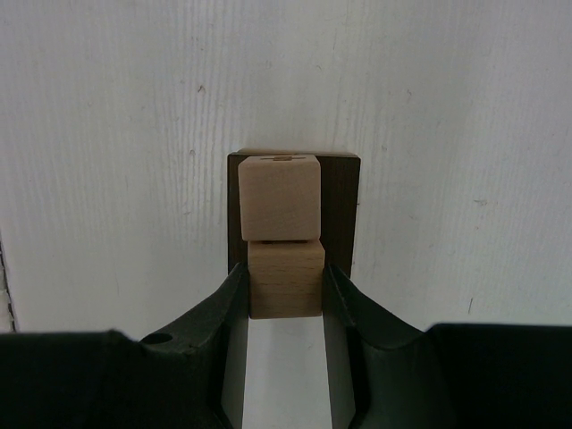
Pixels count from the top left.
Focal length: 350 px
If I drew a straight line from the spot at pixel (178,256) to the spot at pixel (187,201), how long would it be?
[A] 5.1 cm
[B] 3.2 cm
[B] 3.2 cm
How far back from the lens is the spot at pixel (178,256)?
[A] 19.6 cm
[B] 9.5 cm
[A] 19.6 cm
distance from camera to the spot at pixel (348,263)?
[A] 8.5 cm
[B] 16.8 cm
[B] 16.8 cm
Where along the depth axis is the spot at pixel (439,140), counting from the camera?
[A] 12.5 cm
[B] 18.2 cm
[B] 18.2 cm
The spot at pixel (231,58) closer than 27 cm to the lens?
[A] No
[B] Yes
[B] Yes
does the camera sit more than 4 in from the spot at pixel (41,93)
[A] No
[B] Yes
[B] Yes
